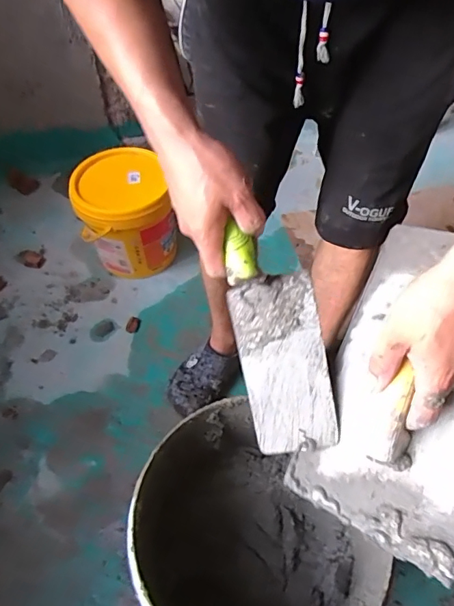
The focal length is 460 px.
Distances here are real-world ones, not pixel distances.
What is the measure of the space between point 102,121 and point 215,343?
0.845 meters

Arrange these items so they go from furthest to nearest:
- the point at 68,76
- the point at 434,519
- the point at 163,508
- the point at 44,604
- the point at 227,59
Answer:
1. the point at 68,76
2. the point at 44,604
3. the point at 163,508
4. the point at 227,59
5. the point at 434,519

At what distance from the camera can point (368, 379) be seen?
0.450 m

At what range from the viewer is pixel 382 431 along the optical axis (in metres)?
0.424

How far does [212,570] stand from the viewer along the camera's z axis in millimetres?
683

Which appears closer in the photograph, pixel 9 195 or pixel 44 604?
pixel 44 604

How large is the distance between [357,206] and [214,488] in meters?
0.489

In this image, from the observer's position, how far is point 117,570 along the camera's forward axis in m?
0.809

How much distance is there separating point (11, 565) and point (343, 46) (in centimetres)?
96.6

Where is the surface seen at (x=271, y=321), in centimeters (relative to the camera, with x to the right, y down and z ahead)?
(4.6, 2.0, 47.9)

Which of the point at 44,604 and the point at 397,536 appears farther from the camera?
the point at 44,604

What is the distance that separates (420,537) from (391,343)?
0.546 feet

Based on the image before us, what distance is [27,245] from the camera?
1290mm

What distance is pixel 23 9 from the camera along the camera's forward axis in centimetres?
113.0

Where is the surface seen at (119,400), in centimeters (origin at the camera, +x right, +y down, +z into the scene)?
(-23.8, 21.5, 100.8)

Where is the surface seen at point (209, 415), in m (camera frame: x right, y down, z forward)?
(-0.025, 0.158, 0.643)

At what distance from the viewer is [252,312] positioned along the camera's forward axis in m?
0.493

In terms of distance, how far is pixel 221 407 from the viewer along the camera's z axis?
63.9cm

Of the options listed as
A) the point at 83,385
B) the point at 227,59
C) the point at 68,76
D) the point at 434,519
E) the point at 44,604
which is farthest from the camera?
the point at 68,76

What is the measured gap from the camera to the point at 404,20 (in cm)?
50.6

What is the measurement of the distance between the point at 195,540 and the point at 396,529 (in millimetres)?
395

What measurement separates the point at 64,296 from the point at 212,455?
0.651 m

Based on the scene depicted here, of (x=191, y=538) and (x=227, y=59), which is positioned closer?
(x=227, y=59)
